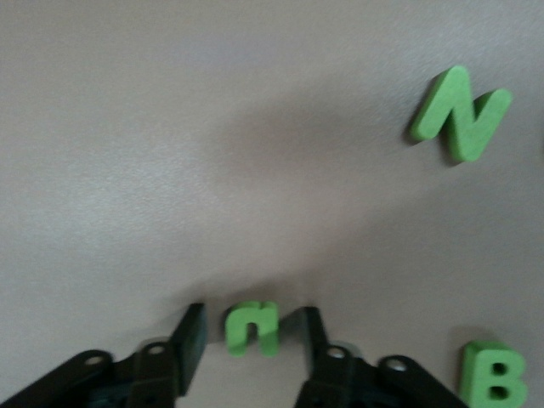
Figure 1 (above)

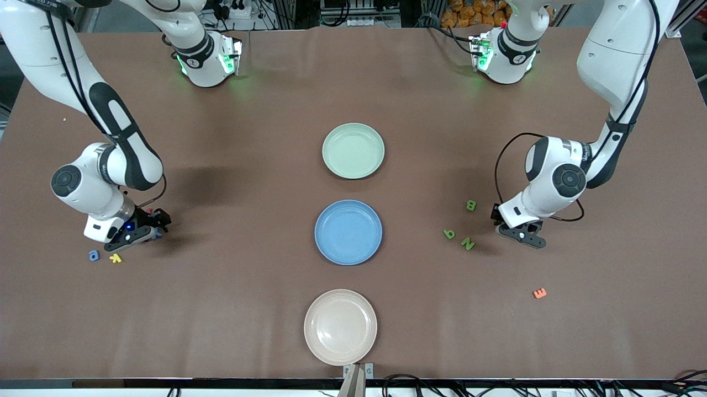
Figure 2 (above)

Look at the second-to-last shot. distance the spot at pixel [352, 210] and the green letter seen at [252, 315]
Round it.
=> 6 centimeters
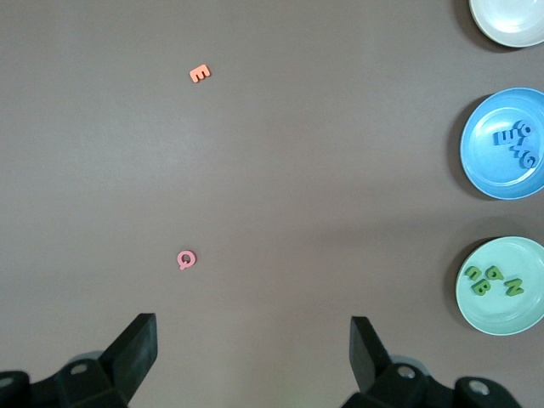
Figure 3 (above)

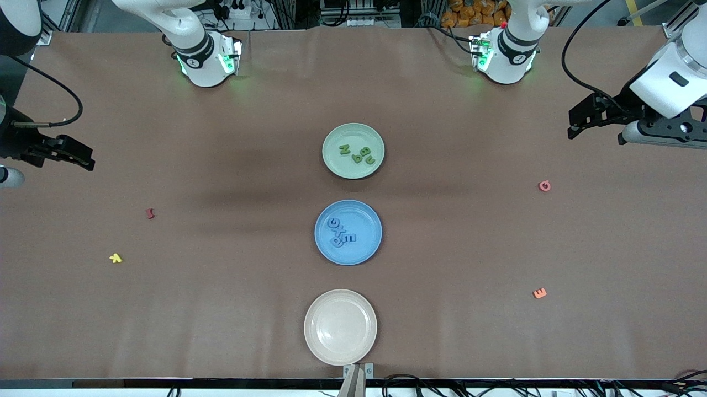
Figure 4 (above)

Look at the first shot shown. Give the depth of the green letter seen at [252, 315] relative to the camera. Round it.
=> 15 centimeters
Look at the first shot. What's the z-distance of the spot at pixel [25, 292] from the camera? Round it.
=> 15 centimeters
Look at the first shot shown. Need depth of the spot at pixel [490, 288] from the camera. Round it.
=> 15 centimeters
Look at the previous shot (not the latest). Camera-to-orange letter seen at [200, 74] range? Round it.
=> 57 centimeters
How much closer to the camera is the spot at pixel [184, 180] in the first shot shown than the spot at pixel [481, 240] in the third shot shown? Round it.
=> 49 centimeters
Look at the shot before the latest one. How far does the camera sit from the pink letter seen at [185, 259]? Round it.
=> 62 centimeters
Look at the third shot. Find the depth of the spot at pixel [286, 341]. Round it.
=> 65 centimeters
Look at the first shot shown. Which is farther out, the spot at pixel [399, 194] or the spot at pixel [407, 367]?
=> the spot at pixel [399, 194]
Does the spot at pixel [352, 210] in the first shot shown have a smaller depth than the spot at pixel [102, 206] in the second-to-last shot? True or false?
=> true
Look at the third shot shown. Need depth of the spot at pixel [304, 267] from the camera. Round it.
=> 63 centimeters
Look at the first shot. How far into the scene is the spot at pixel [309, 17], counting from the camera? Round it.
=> 13 centimeters
